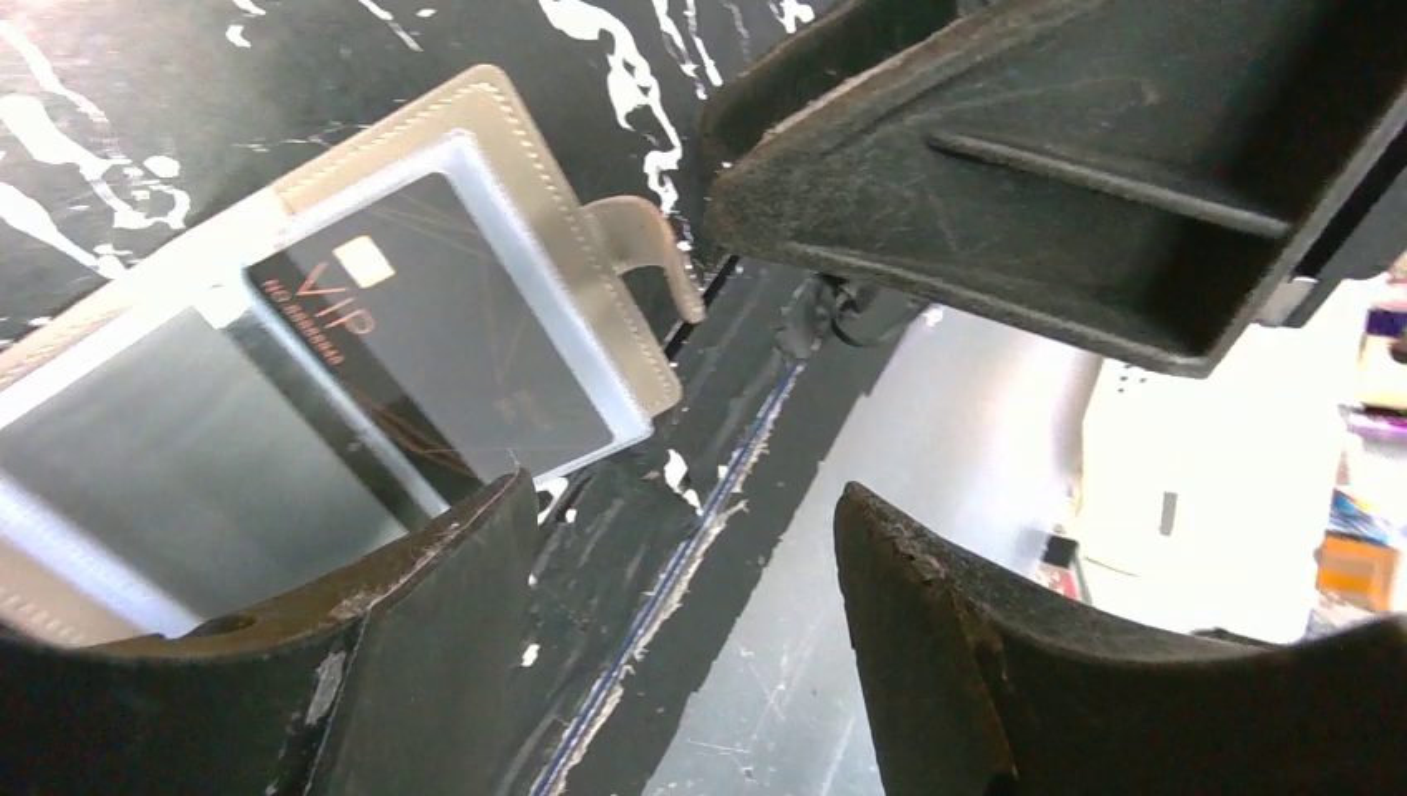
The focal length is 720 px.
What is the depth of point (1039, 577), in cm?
69.5
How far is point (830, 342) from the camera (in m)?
0.361
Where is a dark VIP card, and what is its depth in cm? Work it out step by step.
Location: (394, 294)
Edge pixels: (357, 403), (521, 295)
Size in pixels = √((521 − 357)² + (403 − 295)²) = 196 px
Physical size ≈ 5.0 cm
Depth = focal length × physical size / size in pixels = 720 × 5.0 / 196 = 18.4 cm
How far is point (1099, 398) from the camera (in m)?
0.715
